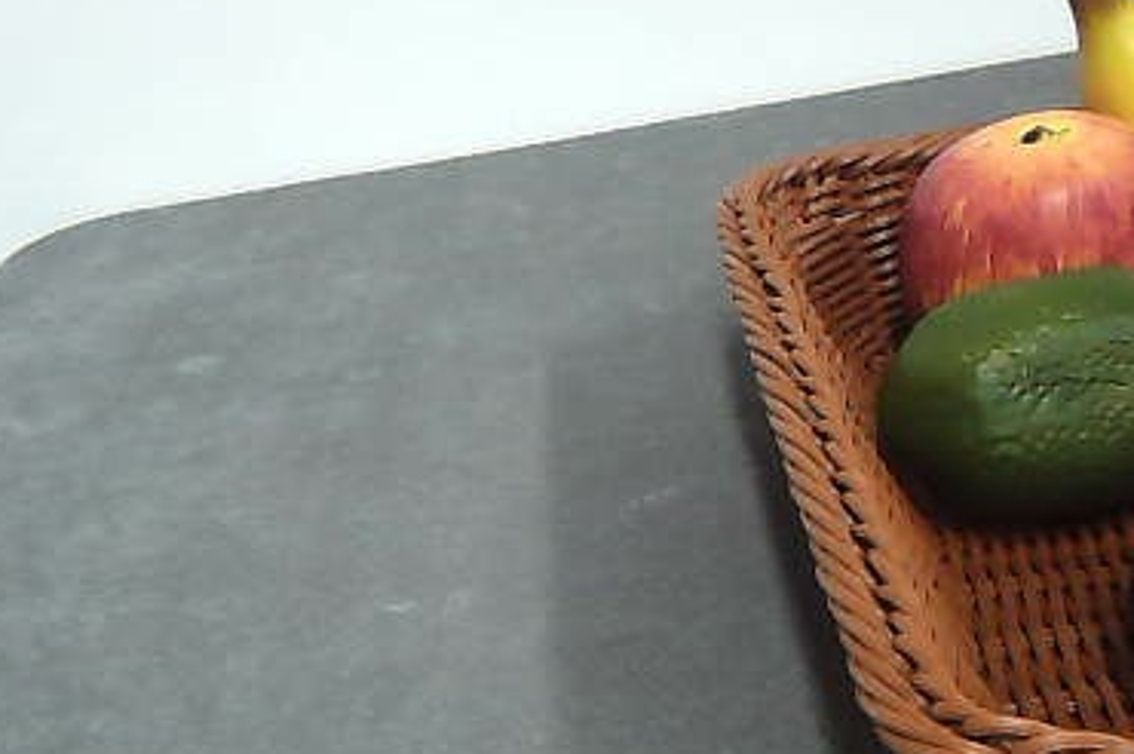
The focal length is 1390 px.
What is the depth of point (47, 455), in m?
0.494
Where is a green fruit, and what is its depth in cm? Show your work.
Position in the image: (1068, 390)
Edge pixels: (1043, 275), (1088, 513)
Size in the image = √((1088 - 1043)² + (513 - 275)²) = 242 px
True size ≈ 5.6 cm
Distance = focal length · true size / size in the image = 1390 · 5.6 / 242 = 32.2 cm
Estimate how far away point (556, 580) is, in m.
0.373
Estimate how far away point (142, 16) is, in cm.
67.8
